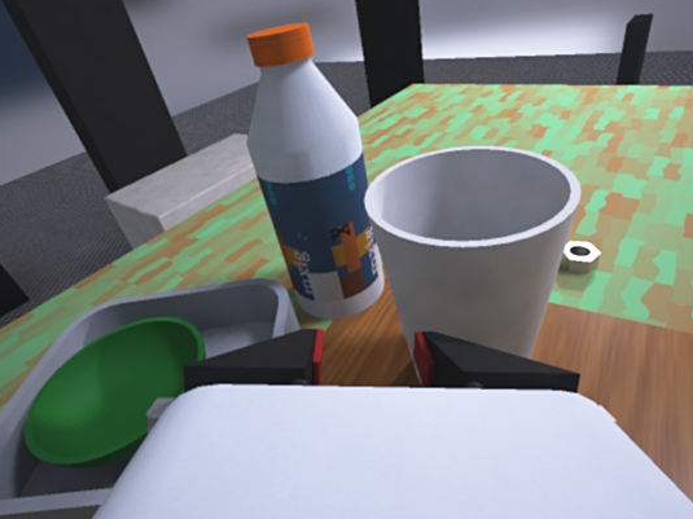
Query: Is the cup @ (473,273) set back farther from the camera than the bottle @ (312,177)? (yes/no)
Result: No
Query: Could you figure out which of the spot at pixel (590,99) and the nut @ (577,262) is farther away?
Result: spot at pixel (590,99)
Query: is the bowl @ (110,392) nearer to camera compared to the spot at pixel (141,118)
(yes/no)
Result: Yes
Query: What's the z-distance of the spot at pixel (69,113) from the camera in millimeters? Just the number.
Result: 1793
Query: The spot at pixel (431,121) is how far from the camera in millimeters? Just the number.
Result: 520
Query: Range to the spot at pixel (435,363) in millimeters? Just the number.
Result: 110
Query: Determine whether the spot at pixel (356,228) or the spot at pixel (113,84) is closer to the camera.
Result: spot at pixel (356,228)
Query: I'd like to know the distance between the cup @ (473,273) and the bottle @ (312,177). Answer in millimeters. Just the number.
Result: 103
